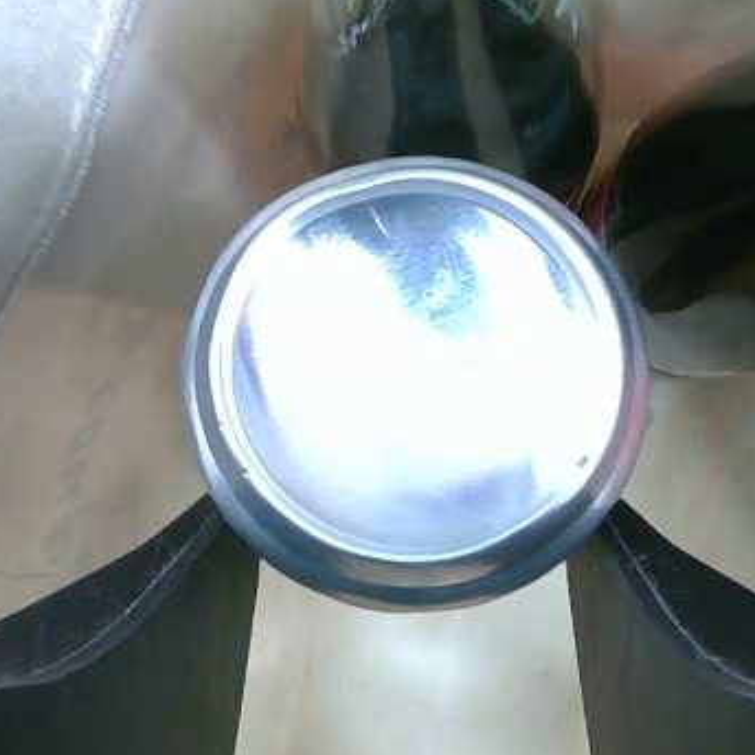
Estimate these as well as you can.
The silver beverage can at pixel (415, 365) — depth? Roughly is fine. Its depth is about 10 cm.
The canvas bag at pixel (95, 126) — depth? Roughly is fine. Its depth is about 12 cm.
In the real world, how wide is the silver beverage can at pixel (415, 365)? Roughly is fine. Roughly 6 cm.
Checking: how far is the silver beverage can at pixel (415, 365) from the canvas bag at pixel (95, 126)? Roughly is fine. Roughly 6 cm in a straight line.
